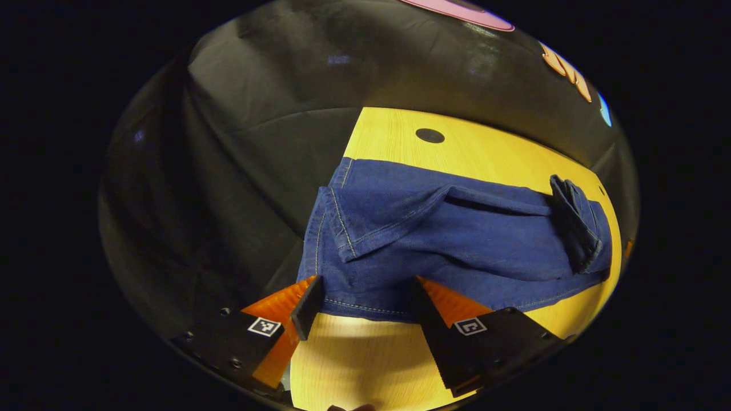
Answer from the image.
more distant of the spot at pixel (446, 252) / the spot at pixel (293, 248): spot at pixel (293, 248)
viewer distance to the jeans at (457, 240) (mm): 162
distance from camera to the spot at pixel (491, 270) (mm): 143
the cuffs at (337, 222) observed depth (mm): 164
